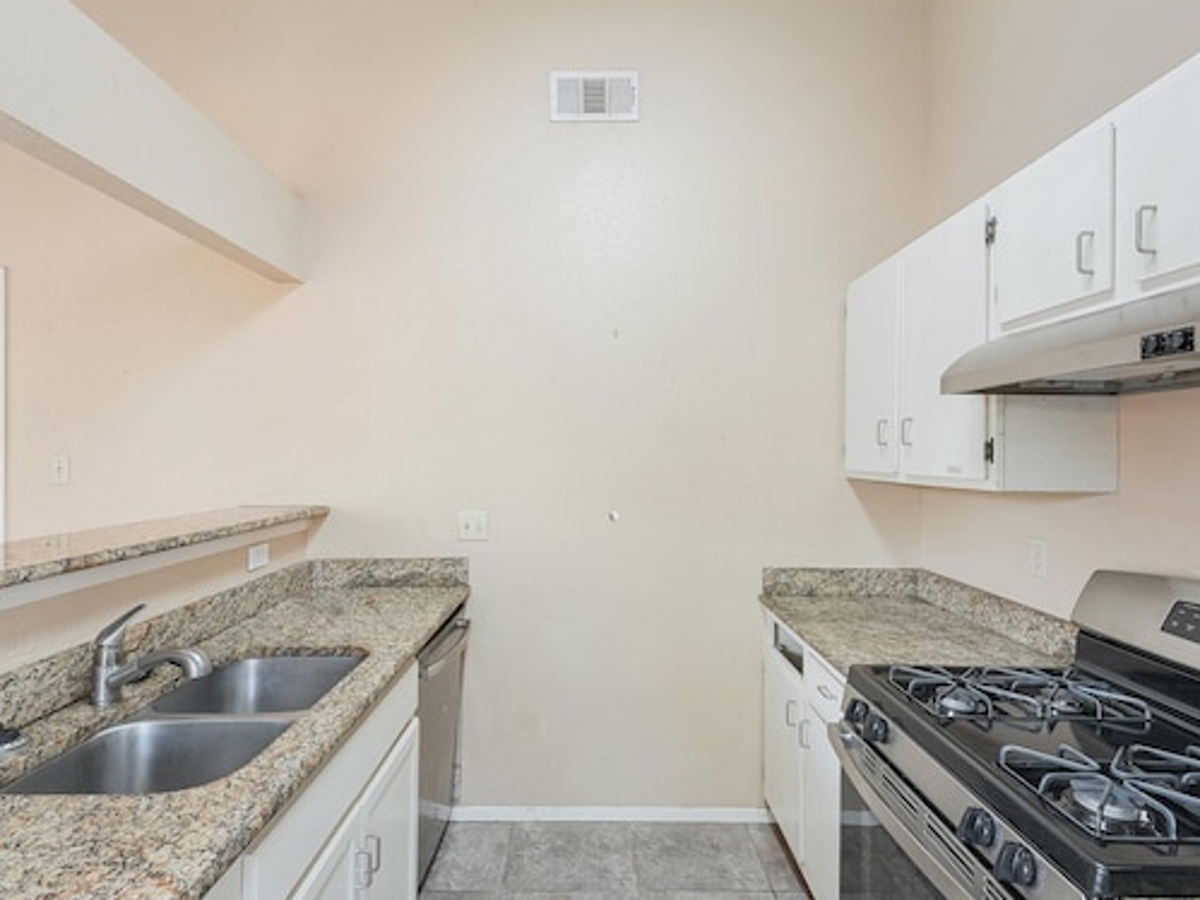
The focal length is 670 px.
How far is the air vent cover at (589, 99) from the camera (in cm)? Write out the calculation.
Endpoints: (549, 96), (638, 96)
True size: about 36.1 cm
Size in pixels = 638 - 549 = 89 px
Depth = focal length * true size / size in pixels = 670 * 36.1 / 89 = 271.8 cm
